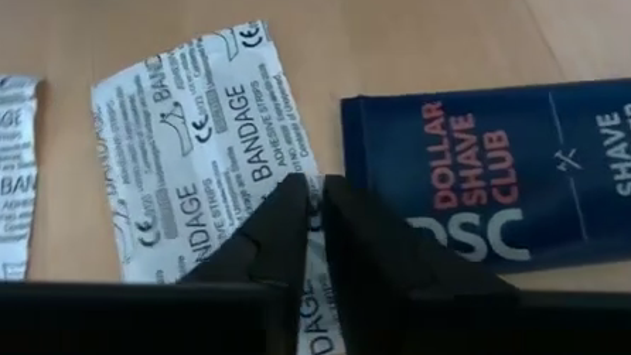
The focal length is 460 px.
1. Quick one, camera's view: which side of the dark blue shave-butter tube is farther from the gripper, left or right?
right
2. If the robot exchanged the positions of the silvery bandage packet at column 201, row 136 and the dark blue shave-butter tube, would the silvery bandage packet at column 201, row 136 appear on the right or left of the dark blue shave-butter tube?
right
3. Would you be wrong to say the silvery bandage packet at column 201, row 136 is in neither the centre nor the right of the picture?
no
